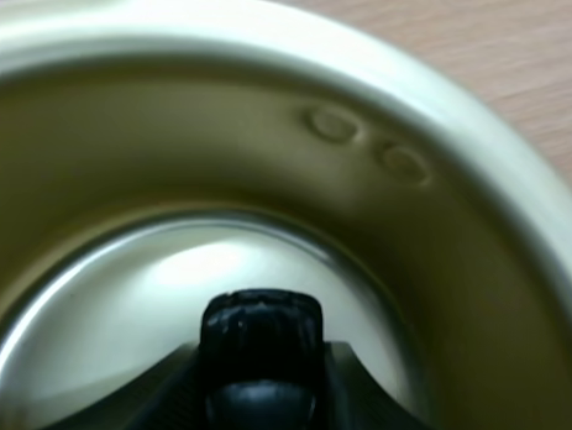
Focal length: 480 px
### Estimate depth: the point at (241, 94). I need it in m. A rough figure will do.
about 0.09 metres

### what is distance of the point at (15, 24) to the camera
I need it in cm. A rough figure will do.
about 8 centimetres

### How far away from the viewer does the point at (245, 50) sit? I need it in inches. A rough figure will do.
about 3 inches

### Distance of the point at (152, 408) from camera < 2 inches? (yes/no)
no

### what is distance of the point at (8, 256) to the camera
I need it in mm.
about 122 millimetres

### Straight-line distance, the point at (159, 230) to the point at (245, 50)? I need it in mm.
about 74 millimetres

